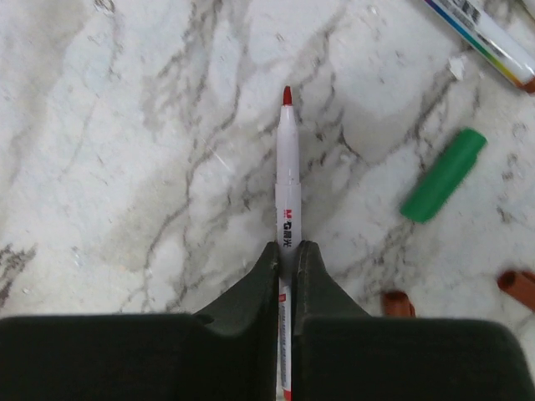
1. From the camera's view, which side of the white pen at x=287, y=188 should I push, left or right, to slide it toward the green cap at x=447, y=173?
left
2. If only the right half of the picture were kept, would the green cap at x=447, y=173 be cropped out?
no
